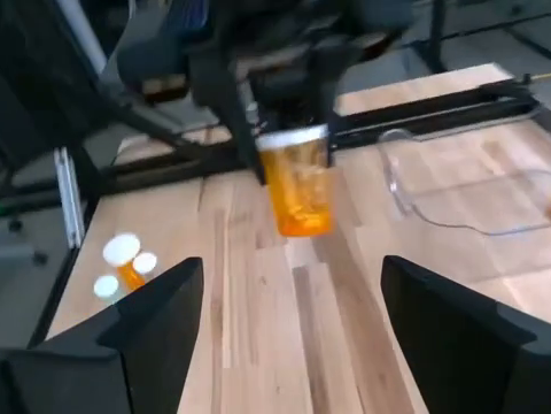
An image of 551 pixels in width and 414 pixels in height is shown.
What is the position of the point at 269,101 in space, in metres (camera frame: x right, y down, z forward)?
(-0.004, -0.068, 0.241)

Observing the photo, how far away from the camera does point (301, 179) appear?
22.7 cm

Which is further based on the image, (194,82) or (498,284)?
(498,284)

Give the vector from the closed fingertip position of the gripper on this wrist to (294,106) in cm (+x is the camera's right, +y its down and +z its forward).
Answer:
(0.6, -8.2, 12.8)

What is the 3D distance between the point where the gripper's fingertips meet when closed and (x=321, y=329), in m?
0.309

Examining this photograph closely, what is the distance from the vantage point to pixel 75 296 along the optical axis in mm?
483

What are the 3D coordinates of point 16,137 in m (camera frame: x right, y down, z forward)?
(-1.834, -0.492, 2.530)

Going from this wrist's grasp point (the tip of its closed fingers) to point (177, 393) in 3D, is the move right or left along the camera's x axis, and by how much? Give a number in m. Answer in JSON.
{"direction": "left", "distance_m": 0.029}

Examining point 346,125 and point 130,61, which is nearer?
point 130,61

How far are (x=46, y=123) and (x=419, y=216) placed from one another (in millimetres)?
541

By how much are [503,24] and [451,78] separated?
272.4 centimetres

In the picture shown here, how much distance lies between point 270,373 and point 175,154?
1.385 ft

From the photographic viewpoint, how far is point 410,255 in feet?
1.453

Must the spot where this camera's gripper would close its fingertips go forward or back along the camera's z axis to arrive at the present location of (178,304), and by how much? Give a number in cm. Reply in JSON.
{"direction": "back", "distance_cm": 2.8}

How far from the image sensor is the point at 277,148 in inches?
8.60

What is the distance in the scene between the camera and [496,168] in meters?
0.521

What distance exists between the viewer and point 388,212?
1.636 feet

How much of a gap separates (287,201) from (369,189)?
12.95 inches

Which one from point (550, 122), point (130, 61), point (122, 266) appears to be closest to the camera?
point (130, 61)

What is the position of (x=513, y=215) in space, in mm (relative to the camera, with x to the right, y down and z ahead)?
(289, 10, 459)

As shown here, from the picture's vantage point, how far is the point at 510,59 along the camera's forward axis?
2.399 meters

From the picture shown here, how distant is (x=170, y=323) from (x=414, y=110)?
641 mm

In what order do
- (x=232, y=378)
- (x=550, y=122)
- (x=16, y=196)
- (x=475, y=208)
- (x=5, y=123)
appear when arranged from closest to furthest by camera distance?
(x=232, y=378), (x=475, y=208), (x=550, y=122), (x=16, y=196), (x=5, y=123)

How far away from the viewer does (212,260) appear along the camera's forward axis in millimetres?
489

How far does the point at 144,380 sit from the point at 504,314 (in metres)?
0.067

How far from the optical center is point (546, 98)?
0.569m

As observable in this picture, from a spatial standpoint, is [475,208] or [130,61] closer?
[130,61]
